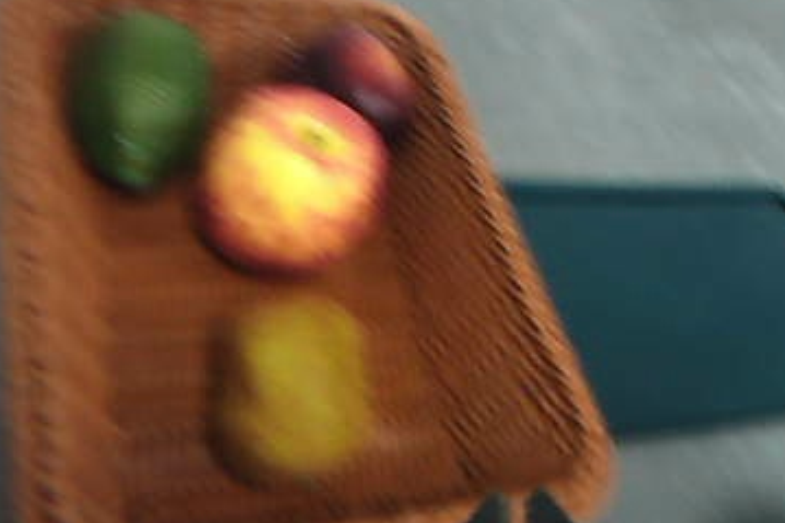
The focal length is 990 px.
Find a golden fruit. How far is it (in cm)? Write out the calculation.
Pixel: (294, 390)
Edges: (278, 300), (305, 479)
Apparent size = √((305 - 278)² + (479 - 300)²) = 181 px
Real size ≈ 6.4 cm
Distance from the camera = focal length · real size / apparent size = 990 · 6.4 / 181 = 35.0 cm
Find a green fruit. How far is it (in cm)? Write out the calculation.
Pixel: (136, 95)
Edges: (139, 12), (139, 191)
Apparent size = 191 - 12 = 179 px
Real size ≈ 7.5 cm
Distance from the camera = focal length · real size / apparent size = 990 · 7.5 / 179 = 41.5 cm
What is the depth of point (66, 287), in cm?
34.3
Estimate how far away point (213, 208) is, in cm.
39.1
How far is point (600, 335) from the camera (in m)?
0.49
